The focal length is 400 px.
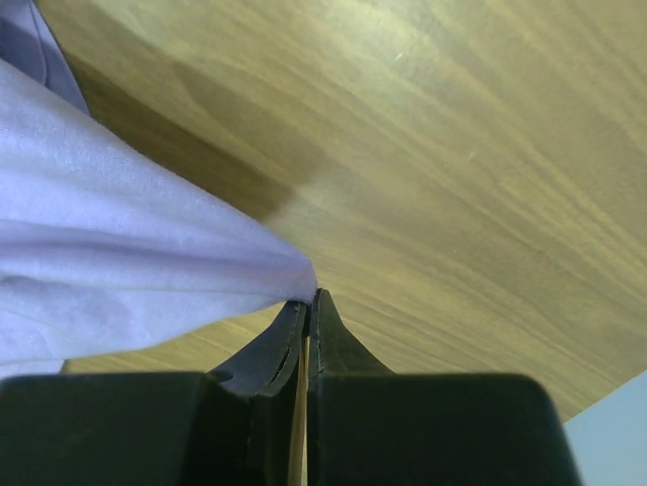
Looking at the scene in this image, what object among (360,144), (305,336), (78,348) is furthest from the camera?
(78,348)

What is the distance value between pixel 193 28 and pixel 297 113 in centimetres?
5.0

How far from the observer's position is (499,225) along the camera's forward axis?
211 millimetres

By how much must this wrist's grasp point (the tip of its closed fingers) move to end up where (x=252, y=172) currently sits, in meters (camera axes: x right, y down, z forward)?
(-0.028, -0.052, 0.032)

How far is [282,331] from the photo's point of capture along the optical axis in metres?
0.102

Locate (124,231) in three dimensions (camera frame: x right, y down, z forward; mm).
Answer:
(-83, -6, 165)

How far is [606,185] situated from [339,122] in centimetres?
14.4

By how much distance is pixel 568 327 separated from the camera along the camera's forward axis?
0.857ft

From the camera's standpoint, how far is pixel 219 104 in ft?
0.538

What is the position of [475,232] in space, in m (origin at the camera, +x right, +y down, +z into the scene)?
(0.080, -0.007, 0.212)

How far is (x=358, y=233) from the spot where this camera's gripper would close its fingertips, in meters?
0.065

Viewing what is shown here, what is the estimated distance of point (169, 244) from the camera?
0.546ft

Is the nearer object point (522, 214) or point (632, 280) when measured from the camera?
point (522, 214)

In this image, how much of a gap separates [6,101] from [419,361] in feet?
0.817

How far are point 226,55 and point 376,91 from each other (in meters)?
0.062

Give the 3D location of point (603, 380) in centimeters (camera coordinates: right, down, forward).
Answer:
(20.9, 10.1, 29.7)

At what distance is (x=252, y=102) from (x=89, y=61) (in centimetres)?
6.2

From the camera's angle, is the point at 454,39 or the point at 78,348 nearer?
the point at 454,39

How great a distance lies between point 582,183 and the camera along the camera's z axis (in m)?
0.202

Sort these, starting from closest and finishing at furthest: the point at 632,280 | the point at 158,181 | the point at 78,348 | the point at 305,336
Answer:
the point at 305,336 → the point at 158,181 → the point at 78,348 → the point at 632,280

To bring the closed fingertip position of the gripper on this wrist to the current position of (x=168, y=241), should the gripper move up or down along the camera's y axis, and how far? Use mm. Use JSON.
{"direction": "up", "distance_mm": 21}

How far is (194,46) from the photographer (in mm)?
151

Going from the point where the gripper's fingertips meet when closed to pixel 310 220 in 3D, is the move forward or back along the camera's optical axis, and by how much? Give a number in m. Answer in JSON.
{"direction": "forward", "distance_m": 0.049}

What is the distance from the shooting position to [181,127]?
167 mm

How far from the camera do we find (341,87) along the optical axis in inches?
6.50

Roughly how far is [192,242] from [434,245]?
123 mm

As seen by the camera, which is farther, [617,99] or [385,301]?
[385,301]
